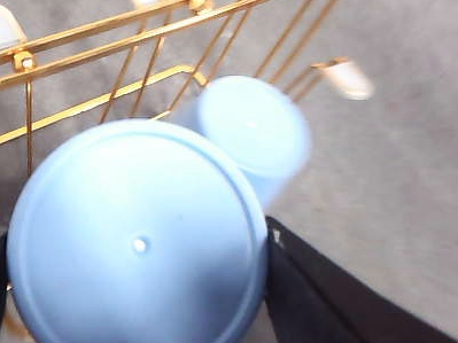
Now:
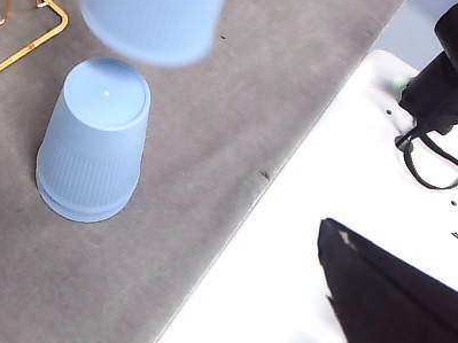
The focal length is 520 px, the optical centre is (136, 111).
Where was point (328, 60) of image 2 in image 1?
out of view
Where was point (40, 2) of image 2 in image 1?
hidden
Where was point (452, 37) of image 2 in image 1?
out of view
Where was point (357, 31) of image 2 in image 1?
out of view
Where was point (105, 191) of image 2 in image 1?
out of view
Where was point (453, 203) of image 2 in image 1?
out of view
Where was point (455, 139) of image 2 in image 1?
out of view
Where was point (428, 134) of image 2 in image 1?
out of view
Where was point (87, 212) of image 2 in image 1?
out of view
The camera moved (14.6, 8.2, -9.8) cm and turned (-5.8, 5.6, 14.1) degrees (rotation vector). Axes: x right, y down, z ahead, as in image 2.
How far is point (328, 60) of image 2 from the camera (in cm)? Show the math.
In image 1: out of view, so can't triangulate
Estimated depth ≈ 57.0 cm
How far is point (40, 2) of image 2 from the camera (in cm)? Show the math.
In image 1: hidden, so can't triangulate
Estimated depth ≈ 53.1 cm
